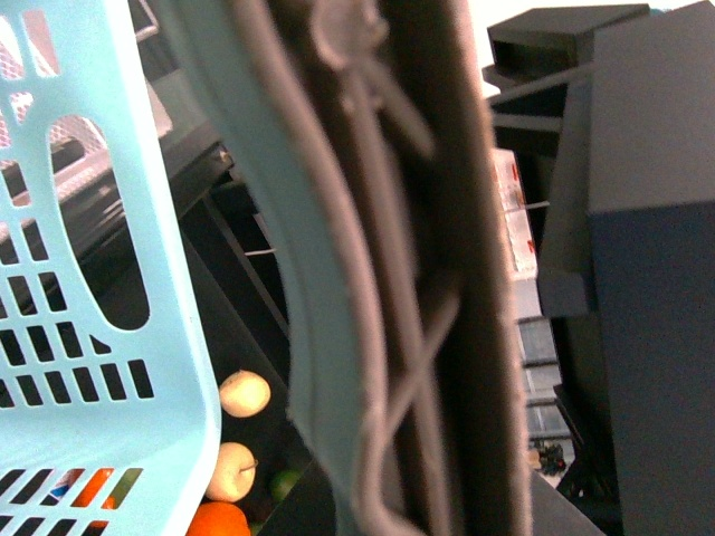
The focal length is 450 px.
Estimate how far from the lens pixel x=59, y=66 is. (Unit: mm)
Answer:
roughly 174 mm
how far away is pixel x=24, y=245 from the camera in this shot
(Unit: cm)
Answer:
roughly 21.1 cm
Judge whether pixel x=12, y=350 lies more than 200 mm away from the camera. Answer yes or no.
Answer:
yes
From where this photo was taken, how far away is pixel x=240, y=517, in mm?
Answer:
roughly 646 mm
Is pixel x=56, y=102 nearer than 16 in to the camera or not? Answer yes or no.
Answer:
yes
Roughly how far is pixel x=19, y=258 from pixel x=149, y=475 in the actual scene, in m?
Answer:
roughly 0.125 m
